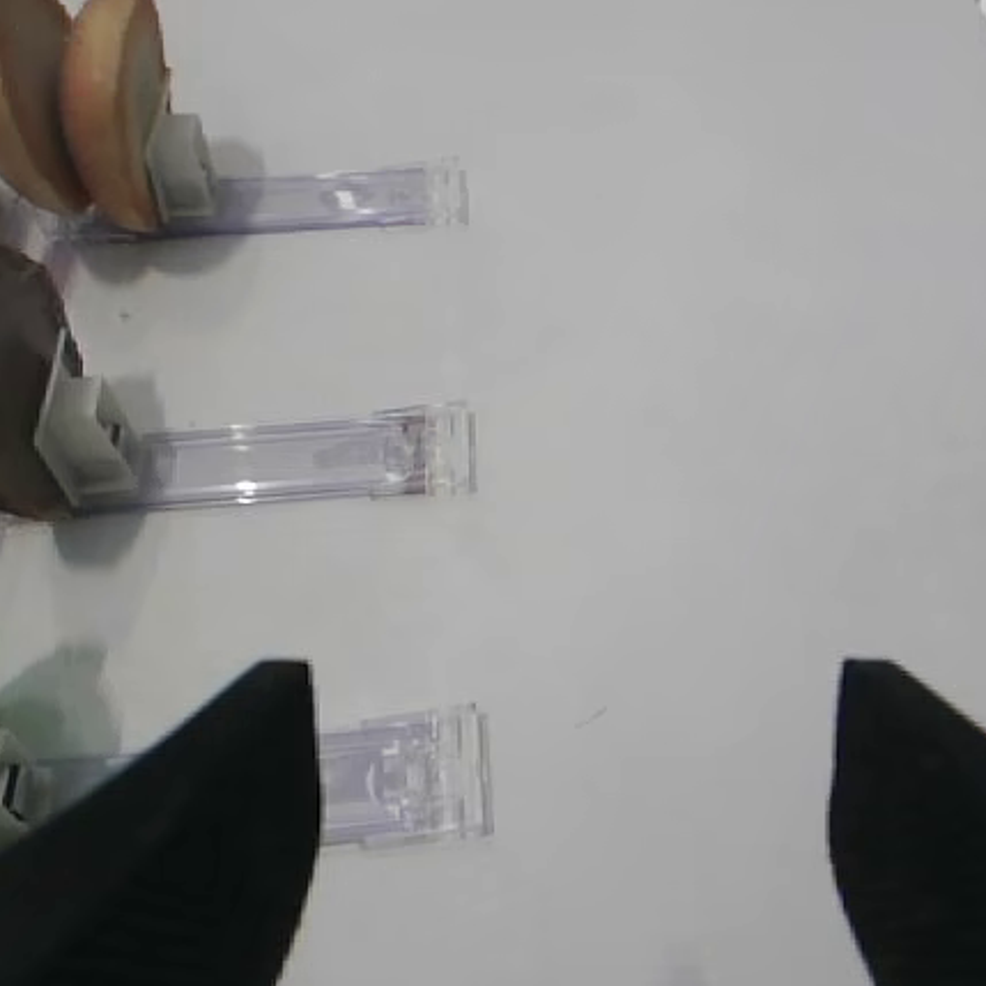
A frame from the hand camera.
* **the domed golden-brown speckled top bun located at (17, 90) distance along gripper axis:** 33cm.
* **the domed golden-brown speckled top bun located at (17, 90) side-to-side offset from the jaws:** Left by 20cm.
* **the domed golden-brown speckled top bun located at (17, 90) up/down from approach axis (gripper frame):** Up by 6cm.
